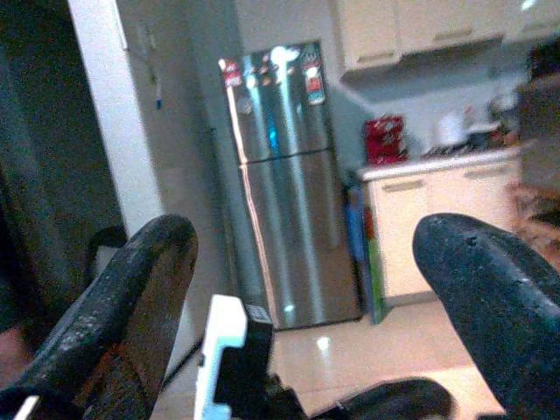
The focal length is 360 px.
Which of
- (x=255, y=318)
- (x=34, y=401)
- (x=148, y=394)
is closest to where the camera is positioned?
(x=34, y=401)

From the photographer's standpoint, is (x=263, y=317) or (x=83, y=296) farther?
(x=263, y=317)

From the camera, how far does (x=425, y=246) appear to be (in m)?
0.10

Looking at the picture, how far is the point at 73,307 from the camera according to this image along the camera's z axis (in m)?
0.06

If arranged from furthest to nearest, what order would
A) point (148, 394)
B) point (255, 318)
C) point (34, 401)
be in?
point (255, 318), point (148, 394), point (34, 401)

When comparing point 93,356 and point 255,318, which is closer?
point 93,356

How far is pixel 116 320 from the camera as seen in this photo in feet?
0.20

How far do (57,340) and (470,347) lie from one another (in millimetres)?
86

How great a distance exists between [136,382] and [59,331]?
17mm

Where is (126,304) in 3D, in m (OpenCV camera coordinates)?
(-0.028, 0.018, 0.064)

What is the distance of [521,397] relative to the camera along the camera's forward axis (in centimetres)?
6.8

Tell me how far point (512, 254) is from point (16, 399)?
90mm

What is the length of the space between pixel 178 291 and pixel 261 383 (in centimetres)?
9.0

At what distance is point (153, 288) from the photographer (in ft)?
0.24

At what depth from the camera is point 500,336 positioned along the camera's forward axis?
7.1cm

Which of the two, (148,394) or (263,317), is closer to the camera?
(148,394)

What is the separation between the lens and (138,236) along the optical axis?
83mm

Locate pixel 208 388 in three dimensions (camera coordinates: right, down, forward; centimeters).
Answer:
(-3.0, 7.8, 14.8)

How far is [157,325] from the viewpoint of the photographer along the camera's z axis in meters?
0.07

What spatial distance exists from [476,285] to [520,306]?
12 mm

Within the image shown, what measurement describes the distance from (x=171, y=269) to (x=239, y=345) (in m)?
0.08

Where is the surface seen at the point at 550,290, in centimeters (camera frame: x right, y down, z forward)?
(4.9, 1.6, 6.4)

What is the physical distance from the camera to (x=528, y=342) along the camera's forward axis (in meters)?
0.06
